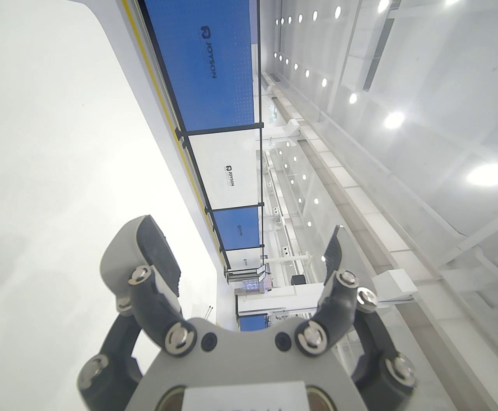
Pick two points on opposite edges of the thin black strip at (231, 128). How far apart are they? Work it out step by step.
Actual span ≈ 105.1 cm
Opposite edges: (180, 134), (263, 125)
Span in pixels = sqrt((263 - 180)^2 + (134 - 125)^2) = 83 px
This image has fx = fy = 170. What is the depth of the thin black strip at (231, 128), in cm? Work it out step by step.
Depth = focal length * actual span / span in pixels = 170 * 105.1 / 83 = 215.3 cm
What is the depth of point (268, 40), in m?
5.53
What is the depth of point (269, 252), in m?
4.97
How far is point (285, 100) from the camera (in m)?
5.87
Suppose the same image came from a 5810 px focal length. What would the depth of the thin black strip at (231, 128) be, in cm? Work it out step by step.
Depth = focal length * actual span / span in pixels = 5810 * 105.1 / 83 = 7357.0 cm
